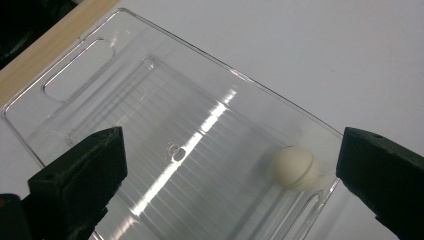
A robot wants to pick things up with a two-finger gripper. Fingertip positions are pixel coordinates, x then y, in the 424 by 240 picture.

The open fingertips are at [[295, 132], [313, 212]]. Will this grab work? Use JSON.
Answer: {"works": true}

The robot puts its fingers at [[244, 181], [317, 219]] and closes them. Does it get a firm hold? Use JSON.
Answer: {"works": false, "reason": "slips"}

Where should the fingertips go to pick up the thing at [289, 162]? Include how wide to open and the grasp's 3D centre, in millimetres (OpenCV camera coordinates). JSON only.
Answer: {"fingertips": [[269, 146], [315, 197]], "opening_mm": 61, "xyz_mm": [77, 49, 206]}

